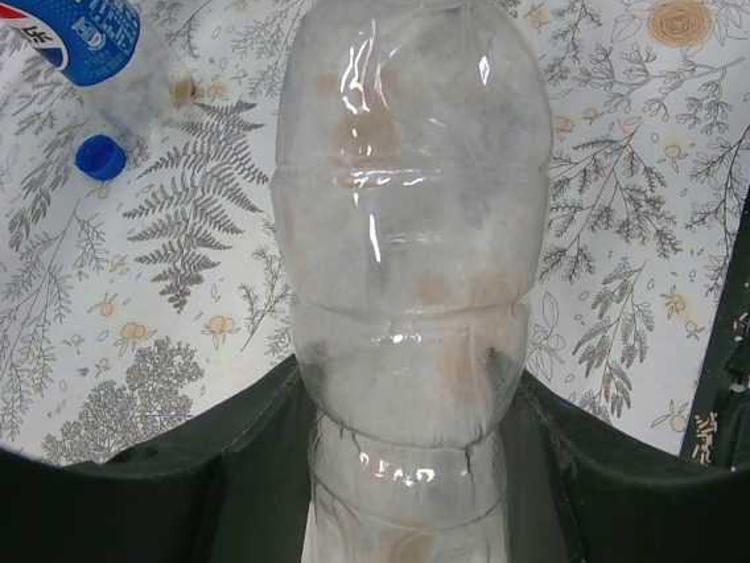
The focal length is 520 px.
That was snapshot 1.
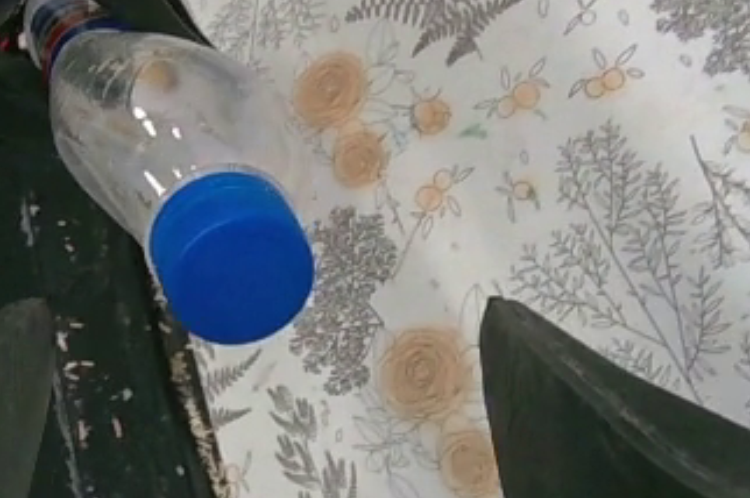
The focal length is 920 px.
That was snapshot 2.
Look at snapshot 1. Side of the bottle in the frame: left.
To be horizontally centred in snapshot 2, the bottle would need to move right.
